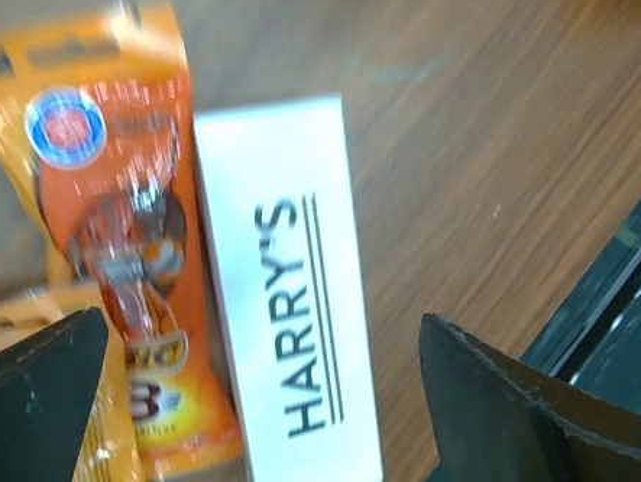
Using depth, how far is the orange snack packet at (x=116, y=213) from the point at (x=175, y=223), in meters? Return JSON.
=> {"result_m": 0.021}
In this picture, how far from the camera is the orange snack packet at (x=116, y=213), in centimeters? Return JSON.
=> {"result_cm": 19.4}
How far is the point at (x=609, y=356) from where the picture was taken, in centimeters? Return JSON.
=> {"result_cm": 33.2}
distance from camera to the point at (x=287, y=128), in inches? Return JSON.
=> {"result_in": 8.2}
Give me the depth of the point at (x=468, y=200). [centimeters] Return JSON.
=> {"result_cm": 28.3}
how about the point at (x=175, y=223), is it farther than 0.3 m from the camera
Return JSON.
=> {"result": false}
